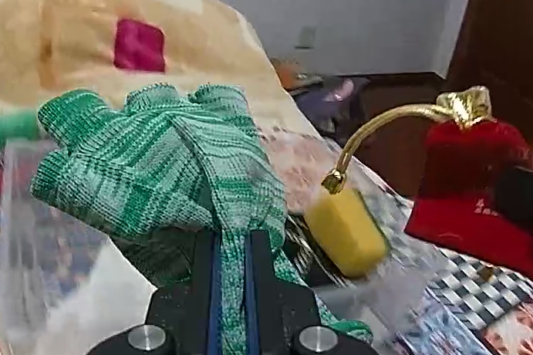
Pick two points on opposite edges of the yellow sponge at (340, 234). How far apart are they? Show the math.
True size ≈ 4.2 cm
Opposite edges: (320, 246), (371, 216)
Size in pixels = √((371 − 320)² + (246 − 216)²) = 59 px
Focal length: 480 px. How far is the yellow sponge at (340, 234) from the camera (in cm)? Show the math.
Depth = focal length × true size ÷ size in pixels = 480 × 4.2 ÷ 59 = 34.2 cm
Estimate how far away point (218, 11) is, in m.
0.876
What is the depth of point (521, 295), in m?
0.360
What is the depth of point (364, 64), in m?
2.152
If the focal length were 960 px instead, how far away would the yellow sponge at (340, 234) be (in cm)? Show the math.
Depth = focal length × true size ÷ size in pixels = 960 × 4.2 ÷ 59 = 68.3 cm
